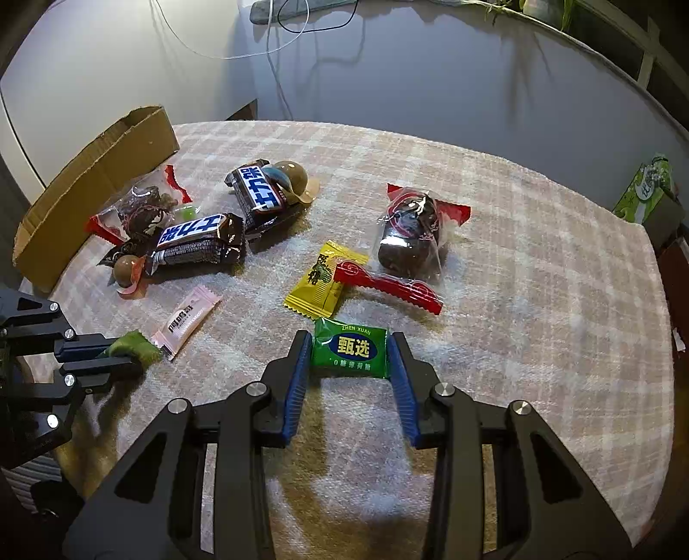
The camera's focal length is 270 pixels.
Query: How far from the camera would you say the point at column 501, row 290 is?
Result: Looks like 5.4 inches.
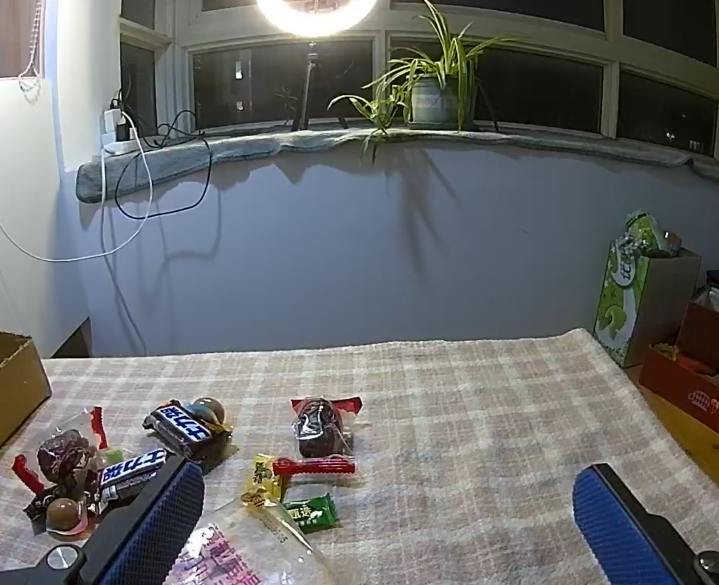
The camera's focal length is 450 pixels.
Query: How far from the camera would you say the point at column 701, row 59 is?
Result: Looks like 51.6 inches.
